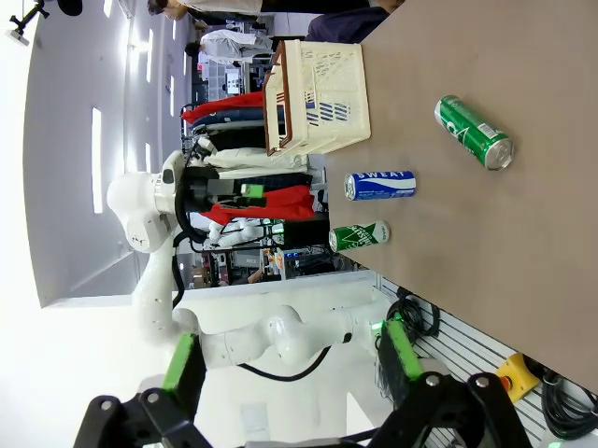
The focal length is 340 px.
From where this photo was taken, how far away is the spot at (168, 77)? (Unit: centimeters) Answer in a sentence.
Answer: The distance from the camera to the spot at (168, 77) is 548.8 cm.
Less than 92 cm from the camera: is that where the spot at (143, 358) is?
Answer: no
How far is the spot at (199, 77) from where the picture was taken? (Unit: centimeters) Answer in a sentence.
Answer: The distance from the camera to the spot at (199, 77) is 631.5 cm.
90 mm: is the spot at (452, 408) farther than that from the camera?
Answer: yes
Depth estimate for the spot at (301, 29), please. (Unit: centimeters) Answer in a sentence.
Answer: Along the camera's viewing axis, the spot at (301, 29) is 503.8 cm out.
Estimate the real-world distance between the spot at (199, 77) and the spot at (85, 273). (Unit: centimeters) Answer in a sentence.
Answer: A string stretched from the spot at (199, 77) to the spot at (85, 273) would measure 514.1 cm.
